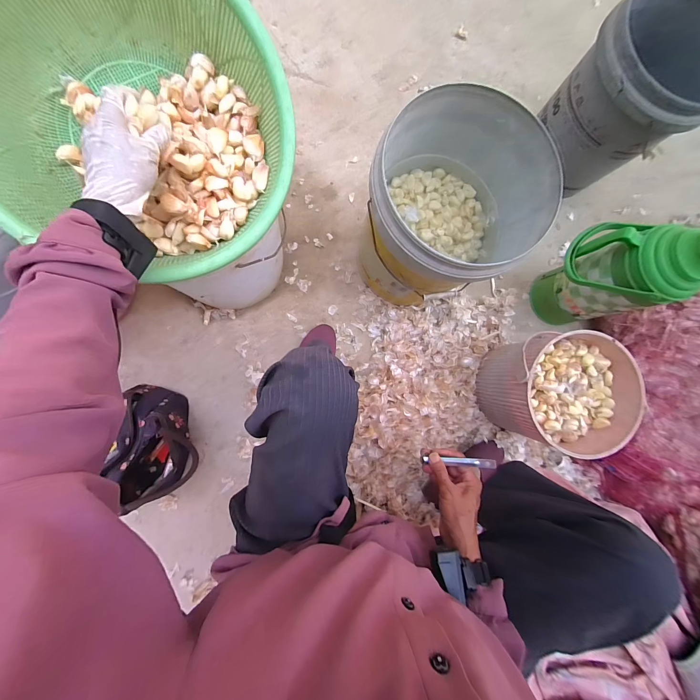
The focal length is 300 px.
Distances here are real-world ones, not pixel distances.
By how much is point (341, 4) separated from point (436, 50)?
298 mm

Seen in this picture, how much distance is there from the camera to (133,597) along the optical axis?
174mm

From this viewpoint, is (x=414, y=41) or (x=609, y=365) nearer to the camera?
(x=609, y=365)

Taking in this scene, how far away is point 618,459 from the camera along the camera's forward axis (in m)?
0.81

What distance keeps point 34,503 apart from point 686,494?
1.40 meters

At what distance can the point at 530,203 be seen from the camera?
1.748 feet

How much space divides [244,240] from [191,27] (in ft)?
0.92

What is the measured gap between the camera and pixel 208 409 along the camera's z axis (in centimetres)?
74.1

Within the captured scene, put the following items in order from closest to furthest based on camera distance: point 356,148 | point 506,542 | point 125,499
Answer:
point 506,542, point 125,499, point 356,148

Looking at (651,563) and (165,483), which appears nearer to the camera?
(651,563)

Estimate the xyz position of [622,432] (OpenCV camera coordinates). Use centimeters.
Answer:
(60.2, 18.3, 66.4)

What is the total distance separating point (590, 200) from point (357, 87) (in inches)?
32.68

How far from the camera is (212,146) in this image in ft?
1.32

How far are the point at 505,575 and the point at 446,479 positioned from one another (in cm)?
14.0

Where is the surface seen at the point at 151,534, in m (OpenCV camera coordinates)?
(-0.467, 0.435, 0.709)

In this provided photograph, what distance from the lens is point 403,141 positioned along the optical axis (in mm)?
564

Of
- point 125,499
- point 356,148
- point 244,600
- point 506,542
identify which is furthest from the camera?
point 356,148

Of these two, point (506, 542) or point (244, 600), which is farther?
point (506, 542)

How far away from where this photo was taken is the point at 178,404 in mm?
716

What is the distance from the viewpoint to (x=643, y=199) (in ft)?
3.06

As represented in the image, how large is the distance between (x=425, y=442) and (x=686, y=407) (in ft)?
2.69

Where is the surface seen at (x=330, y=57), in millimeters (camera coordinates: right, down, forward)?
(-55, -829, 852)

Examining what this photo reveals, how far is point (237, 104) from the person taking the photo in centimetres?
41.7
